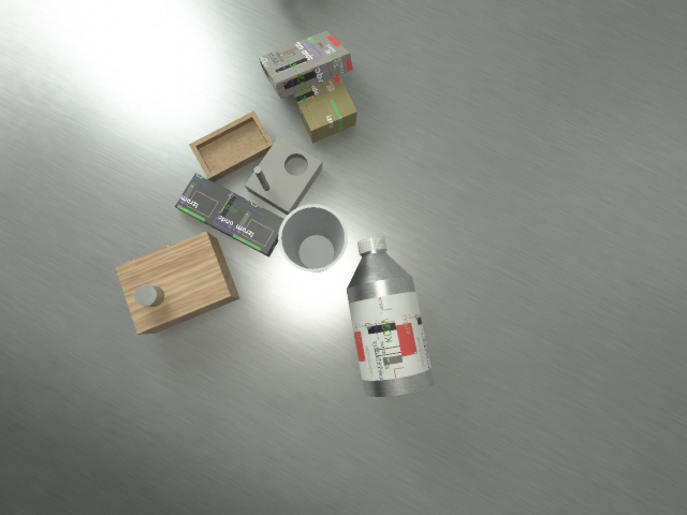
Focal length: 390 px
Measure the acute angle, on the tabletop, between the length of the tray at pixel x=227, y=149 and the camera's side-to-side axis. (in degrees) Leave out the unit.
30
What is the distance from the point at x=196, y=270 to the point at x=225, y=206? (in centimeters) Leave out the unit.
8.1
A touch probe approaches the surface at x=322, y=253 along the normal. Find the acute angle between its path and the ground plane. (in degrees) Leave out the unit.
90
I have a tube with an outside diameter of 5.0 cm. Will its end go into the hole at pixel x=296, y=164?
Nope
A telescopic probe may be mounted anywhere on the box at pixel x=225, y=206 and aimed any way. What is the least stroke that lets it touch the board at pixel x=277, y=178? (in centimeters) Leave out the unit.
0.8
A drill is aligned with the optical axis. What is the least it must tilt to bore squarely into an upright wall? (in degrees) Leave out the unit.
81
